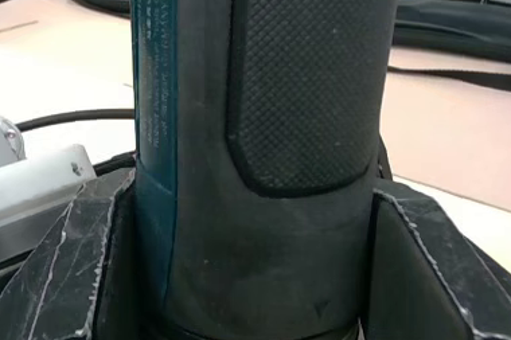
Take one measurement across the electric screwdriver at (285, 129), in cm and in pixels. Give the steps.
Physical span ≈ 3.3 cm
Endpoints: (137, 129), (378, 129)
Span in pixels = 378 - 137 = 241 px
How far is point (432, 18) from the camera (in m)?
0.570
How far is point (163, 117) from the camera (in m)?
0.069
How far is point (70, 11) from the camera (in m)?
0.708
